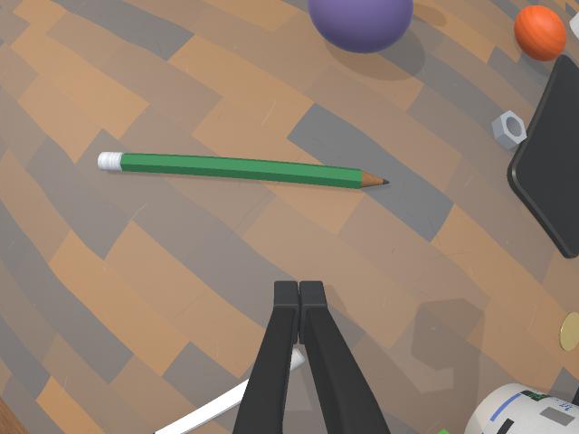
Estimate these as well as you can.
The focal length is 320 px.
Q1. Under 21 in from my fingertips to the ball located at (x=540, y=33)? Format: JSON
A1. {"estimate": true}

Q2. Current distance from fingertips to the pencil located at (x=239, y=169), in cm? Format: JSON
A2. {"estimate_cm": 6.4}

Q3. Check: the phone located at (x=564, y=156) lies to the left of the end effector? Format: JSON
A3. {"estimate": false}

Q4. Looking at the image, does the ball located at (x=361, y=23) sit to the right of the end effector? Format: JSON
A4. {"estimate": true}

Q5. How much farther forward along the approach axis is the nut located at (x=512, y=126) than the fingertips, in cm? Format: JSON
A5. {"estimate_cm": 5.2}

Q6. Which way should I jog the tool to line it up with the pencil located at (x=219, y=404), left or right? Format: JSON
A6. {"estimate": "left"}

